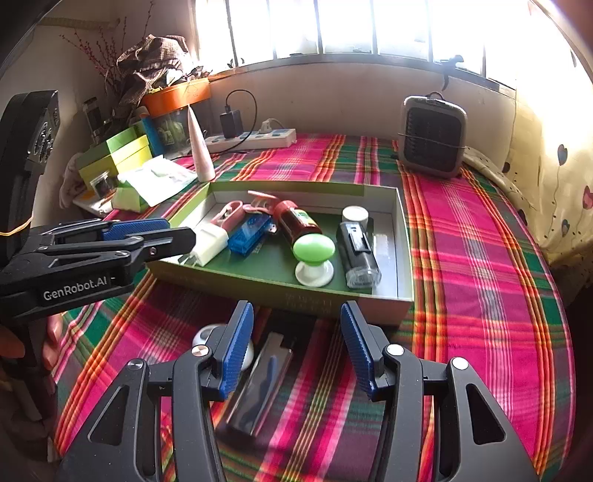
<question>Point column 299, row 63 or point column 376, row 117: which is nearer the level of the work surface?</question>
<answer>point column 376, row 117</answer>
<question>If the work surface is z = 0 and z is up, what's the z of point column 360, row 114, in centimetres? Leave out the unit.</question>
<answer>5.0</answer>
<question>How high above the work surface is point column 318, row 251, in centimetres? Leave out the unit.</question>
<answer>3.3</answer>
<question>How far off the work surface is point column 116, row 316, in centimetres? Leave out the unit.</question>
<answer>0.0</answer>
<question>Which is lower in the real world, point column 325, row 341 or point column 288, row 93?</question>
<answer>point column 325, row 341</answer>
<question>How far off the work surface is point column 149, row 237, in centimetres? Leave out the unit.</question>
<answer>8.8</answer>
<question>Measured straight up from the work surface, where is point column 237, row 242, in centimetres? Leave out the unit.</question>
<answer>1.6</answer>
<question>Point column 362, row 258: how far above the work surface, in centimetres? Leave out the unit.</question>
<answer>2.4</answer>
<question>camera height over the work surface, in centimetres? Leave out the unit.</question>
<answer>15.5</answer>
